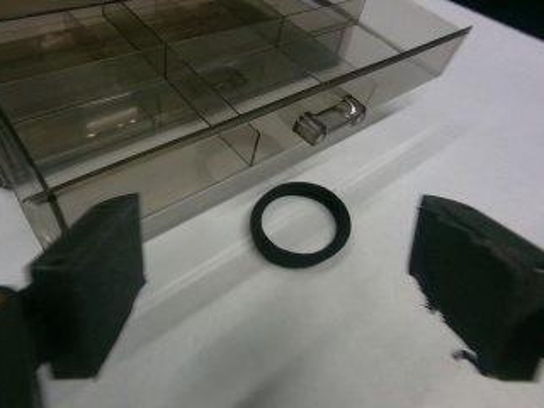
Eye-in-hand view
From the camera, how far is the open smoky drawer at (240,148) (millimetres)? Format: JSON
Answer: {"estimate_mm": 133}
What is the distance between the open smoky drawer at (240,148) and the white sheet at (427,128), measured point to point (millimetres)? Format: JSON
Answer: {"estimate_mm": 162}
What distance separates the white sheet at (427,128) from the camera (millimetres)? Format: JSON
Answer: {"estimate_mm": 247}
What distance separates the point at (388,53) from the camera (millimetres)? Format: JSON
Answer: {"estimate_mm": 236}
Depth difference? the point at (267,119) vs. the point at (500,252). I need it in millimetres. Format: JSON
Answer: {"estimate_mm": 63}
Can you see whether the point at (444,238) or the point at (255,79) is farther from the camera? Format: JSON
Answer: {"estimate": "point at (255,79)"}
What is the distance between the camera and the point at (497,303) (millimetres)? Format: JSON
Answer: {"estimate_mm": 68}
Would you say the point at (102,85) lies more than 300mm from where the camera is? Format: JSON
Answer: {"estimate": false}
